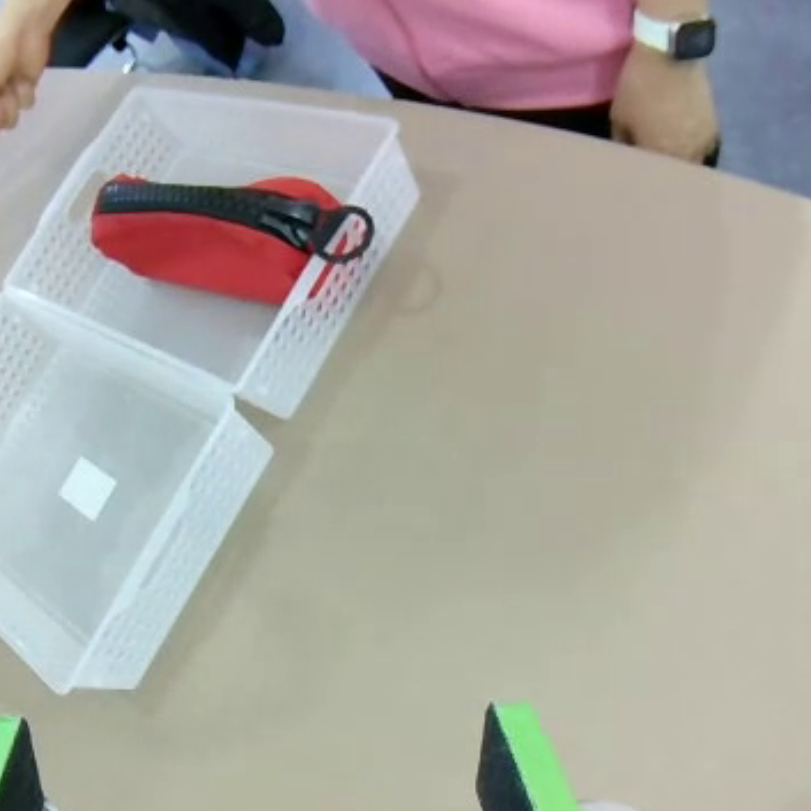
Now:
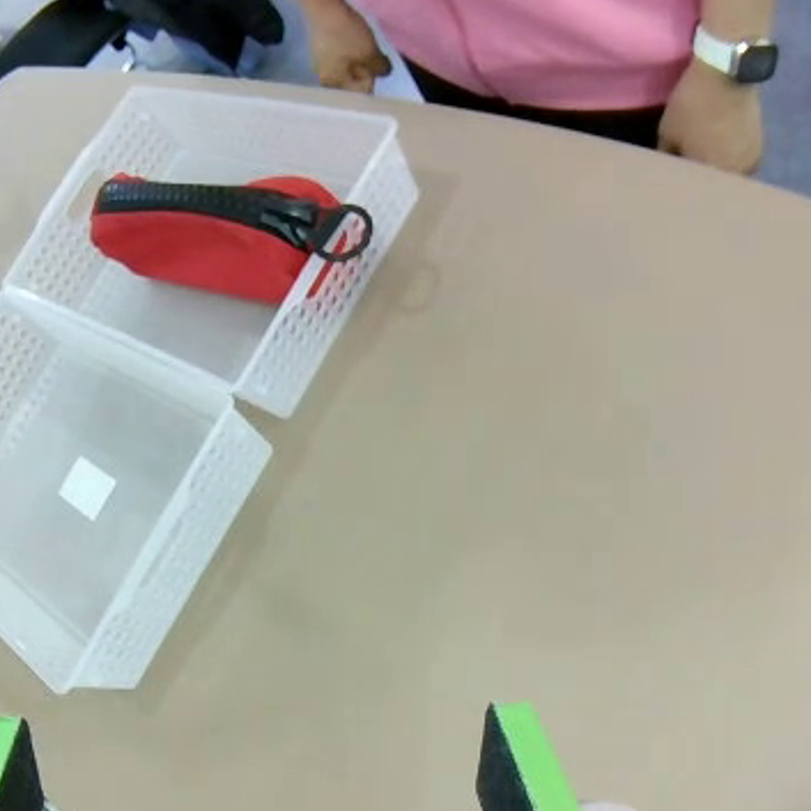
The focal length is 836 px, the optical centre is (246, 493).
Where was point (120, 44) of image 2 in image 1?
[121, 45]
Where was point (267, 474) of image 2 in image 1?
[268, 475]
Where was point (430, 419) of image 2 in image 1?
[430, 420]
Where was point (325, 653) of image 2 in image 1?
[325, 654]
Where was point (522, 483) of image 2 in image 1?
[522, 484]
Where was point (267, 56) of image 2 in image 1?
[267, 57]
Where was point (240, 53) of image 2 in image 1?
[240, 55]
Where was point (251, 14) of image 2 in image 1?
[251, 16]
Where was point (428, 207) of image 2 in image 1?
[428, 209]
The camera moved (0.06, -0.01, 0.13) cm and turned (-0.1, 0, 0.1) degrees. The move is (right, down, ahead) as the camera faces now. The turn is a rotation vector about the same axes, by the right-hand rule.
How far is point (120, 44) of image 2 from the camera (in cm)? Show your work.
Match in image 1: (121, 45)
Lens distortion: too large to triangulate
Depth by eye: about 249.1 cm
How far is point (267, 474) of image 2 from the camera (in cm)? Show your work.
Match in image 1: (268, 475)
Lens distortion: small
Without the rotation = (268, 475) rotated by (0.1, 0, -0.1) degrees = (268, 474)
Parallax in x = 268 - 267 = 1 px, too small to triangulate
Depth by eye: about 56.0 cm
